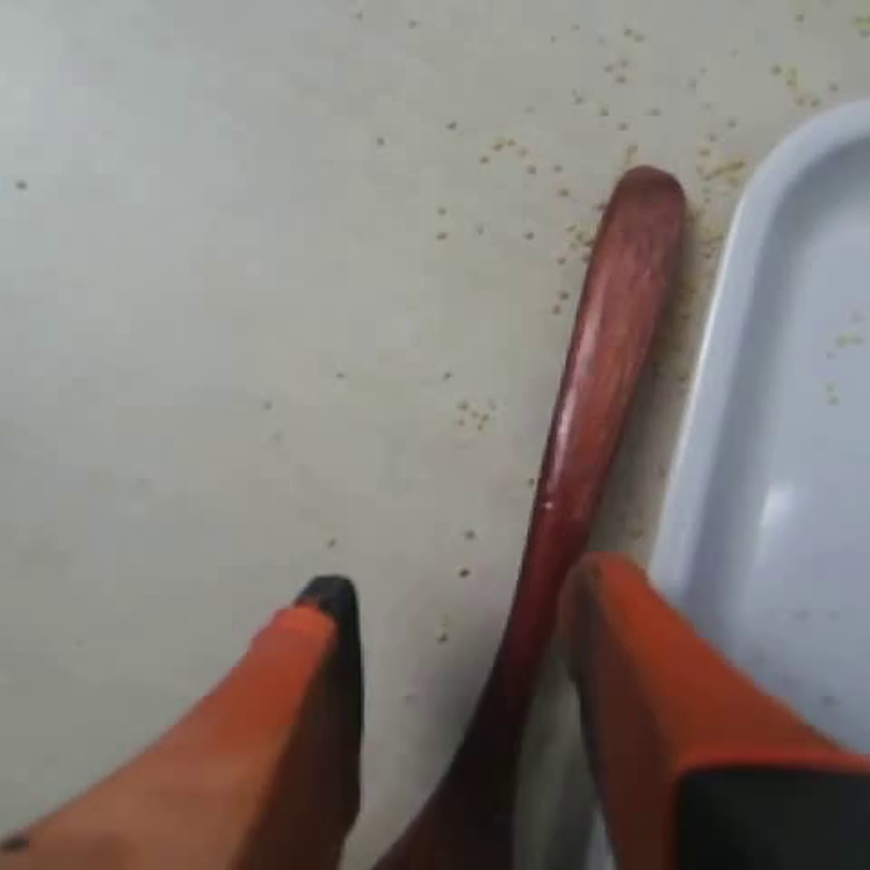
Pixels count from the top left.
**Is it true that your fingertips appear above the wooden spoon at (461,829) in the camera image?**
yes

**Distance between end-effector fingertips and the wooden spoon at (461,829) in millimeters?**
49 millimeters

